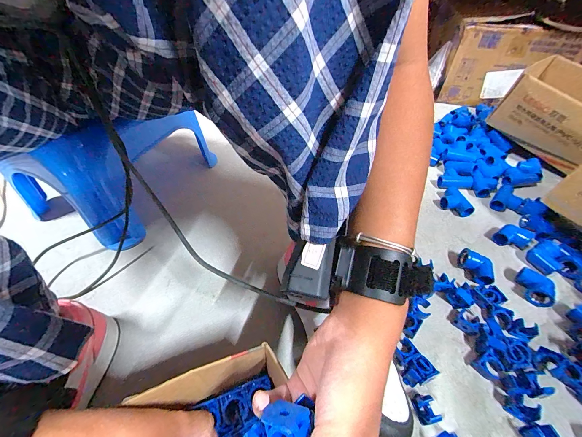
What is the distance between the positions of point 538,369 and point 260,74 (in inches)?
18.02

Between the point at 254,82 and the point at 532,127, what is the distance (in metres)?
0.746

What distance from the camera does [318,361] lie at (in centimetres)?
19.7

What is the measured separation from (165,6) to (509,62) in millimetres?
963

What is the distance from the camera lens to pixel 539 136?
2.020 feet

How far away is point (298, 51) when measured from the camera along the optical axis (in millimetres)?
140

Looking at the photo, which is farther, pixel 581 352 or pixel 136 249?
pixel 136 249

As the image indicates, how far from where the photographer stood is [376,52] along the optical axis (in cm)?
14.9

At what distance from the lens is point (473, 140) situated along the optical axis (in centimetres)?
67.5

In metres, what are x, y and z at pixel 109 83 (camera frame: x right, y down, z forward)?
(-0.198, -0.146, 0.295)

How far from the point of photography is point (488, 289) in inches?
16.31

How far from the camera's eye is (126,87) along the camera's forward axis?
0.959 feet

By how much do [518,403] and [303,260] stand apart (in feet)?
1.091

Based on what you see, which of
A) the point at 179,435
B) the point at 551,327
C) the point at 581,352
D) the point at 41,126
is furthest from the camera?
the point at 551,327

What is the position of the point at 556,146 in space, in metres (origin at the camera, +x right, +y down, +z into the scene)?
(0.582, -0.158, 0.594)

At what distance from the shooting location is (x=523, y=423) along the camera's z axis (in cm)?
30.3

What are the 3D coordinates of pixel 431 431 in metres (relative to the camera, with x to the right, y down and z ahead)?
(0.157, 0.238, 0.303)

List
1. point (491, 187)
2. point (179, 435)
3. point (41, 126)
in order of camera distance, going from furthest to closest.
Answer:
point (491, 187)
point (41, 126)
point (179, 435)

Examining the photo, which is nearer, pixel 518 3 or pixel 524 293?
pixel 524 293

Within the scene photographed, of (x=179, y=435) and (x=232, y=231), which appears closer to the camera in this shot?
(x=179, y=435)

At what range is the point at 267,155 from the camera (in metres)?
0.191

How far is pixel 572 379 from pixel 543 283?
12.2 centimetres

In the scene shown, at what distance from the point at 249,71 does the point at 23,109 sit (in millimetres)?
266
